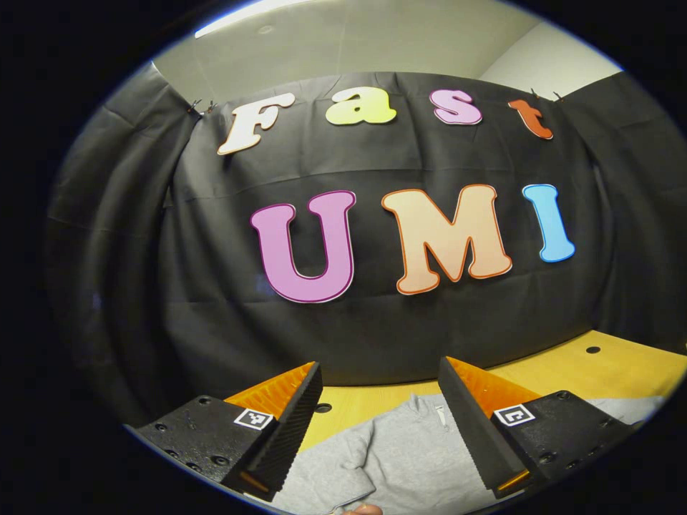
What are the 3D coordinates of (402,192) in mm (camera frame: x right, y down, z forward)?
(150, -196, 563)

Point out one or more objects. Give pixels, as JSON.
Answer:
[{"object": "garment", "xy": [408, 457]}]

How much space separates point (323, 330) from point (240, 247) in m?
0.356

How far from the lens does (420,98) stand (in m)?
0.580

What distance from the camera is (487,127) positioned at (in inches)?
21.24

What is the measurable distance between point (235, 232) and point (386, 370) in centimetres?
63.3

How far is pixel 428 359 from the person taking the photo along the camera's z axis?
54.6cm

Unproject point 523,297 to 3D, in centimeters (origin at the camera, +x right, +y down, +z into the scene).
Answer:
(50.6, 13.3, 49.6)

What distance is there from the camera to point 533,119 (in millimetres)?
493

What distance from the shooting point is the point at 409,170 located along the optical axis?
1.876 feet

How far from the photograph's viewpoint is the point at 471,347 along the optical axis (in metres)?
0.534

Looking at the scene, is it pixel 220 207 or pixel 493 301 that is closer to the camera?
pixel 493 301

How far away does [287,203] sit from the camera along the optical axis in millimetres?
616

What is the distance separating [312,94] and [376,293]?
2.734 ft

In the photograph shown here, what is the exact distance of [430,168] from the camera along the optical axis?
568mm

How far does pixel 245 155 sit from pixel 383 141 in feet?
1.487
